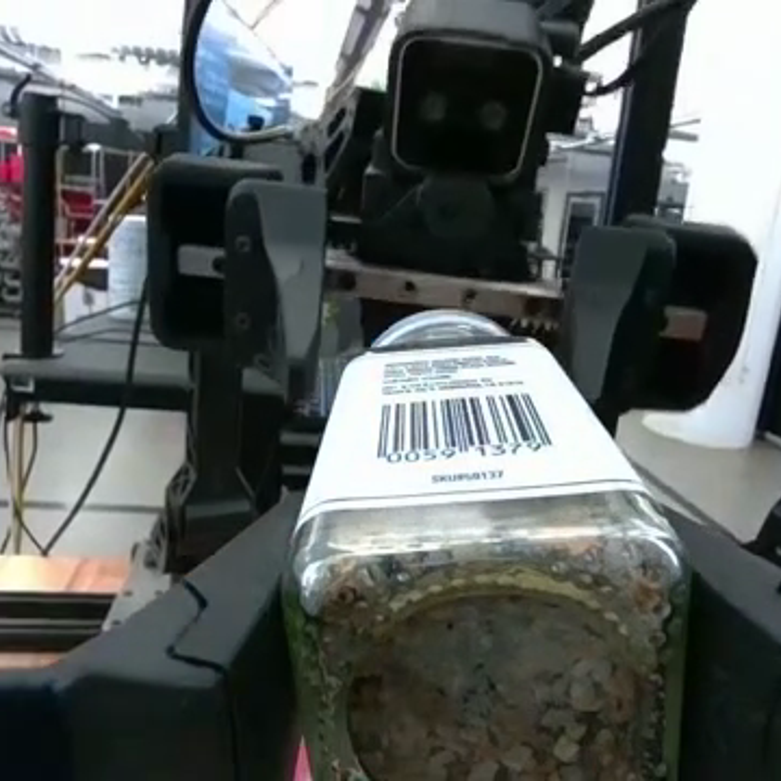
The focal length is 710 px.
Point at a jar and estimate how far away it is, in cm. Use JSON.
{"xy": [480, 584], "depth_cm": 7.5}
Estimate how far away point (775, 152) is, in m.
3.78
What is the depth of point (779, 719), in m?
0.07
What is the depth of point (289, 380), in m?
0.16
